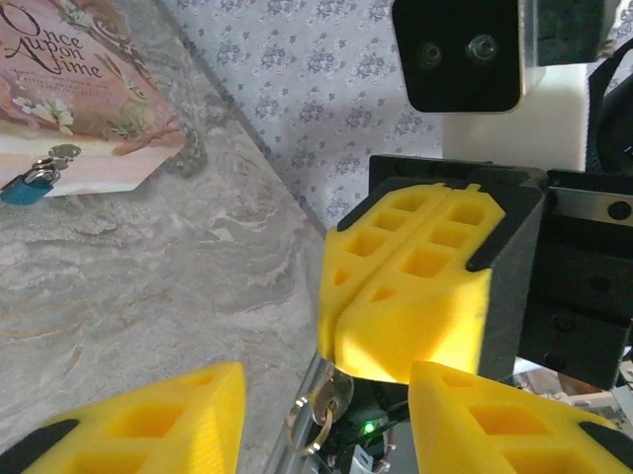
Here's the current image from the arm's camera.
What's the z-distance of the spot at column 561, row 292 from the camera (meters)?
about 0.130 meters
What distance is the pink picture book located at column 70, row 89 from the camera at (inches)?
about 11.7 inches
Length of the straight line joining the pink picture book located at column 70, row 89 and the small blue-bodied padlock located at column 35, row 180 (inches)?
about 3.0 inches
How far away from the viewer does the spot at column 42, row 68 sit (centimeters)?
about 28.4 centimeters
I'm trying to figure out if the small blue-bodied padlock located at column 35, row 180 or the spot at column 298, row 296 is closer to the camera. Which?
the small blue-bodied padlock located at column 35, row 180
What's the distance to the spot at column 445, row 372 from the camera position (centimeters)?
about 8.2 centimeters
